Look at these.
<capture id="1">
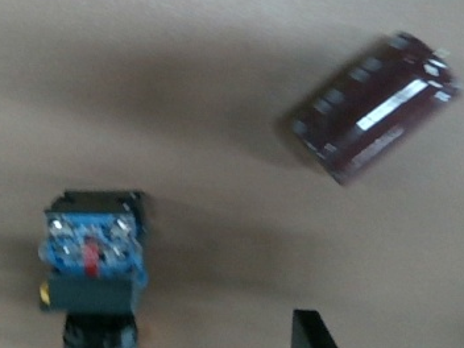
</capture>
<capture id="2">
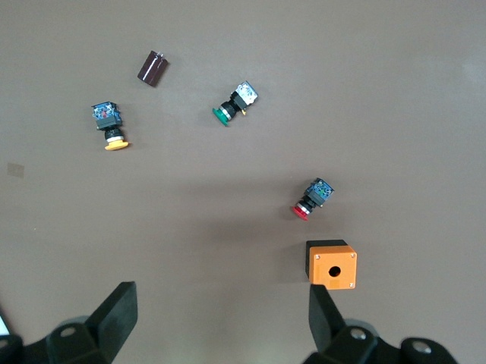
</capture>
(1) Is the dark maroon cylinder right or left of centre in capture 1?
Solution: right
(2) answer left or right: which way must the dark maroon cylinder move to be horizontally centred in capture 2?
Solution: right
